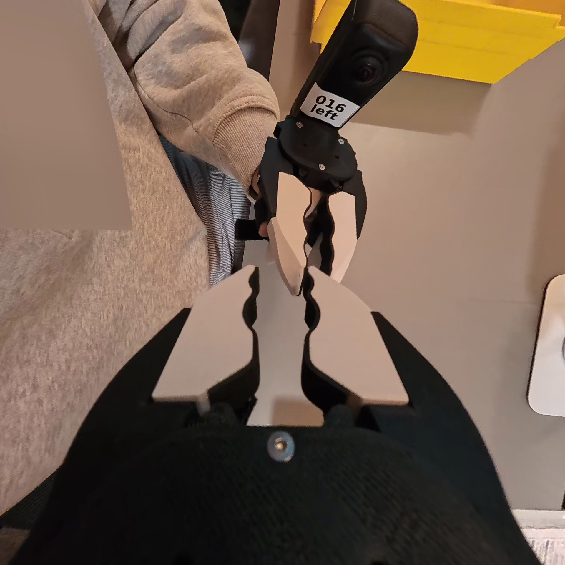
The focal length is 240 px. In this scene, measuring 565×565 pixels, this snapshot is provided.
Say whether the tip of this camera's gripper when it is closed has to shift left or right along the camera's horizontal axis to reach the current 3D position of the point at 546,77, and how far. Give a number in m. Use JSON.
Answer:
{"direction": "right", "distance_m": 0.404}

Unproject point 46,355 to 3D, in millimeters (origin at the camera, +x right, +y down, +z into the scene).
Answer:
(-194, 60, 195)

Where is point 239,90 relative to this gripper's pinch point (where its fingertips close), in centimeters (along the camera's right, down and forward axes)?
(-4.5, -19.5, 10.4)

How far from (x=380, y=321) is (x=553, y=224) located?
49.4 cm

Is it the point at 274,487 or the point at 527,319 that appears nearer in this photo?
the point at 274,487

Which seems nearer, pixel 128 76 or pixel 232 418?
pixel 232 418

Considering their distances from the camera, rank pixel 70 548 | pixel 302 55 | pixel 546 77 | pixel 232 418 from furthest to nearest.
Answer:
pixel 546 77, pixel 302 55, pixel 232 418, pixel 70 548

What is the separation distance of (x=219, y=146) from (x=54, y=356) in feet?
0.844

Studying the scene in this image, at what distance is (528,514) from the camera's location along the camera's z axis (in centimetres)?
39.2

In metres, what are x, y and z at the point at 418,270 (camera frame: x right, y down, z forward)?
(0.210, -0.018, 0.364)

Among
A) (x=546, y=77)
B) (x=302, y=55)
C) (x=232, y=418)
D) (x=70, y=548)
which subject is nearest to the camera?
(x=70, y=548)

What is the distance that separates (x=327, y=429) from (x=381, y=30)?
19.1cm

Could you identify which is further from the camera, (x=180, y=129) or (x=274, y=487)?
(x=180, y=129)

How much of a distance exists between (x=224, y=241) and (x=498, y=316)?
1.523 feet

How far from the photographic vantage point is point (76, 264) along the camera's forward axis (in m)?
0.220

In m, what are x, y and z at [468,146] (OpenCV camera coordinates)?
(0.283, -0.206, 0.360)

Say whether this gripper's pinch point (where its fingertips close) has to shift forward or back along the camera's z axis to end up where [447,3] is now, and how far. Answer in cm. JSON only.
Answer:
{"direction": "forward", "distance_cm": 10.4}

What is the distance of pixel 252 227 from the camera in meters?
0.221

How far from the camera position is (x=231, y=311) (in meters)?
0.093

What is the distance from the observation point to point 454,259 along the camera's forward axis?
367mm

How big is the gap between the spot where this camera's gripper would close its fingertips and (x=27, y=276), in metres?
0.195

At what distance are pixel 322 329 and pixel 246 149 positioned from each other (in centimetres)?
24.7

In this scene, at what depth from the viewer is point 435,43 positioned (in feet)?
0.976

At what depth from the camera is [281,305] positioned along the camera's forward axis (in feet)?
1.161

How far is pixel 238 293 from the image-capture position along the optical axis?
10.3 centimetres

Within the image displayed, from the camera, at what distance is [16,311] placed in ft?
0.590

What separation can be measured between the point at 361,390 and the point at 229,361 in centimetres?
3.9
